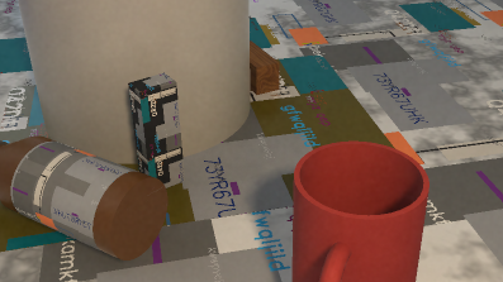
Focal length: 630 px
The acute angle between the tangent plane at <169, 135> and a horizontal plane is 90°.
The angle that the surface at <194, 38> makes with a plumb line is 0°.
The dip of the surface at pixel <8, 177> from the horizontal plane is 59°.
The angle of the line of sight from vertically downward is 58°.
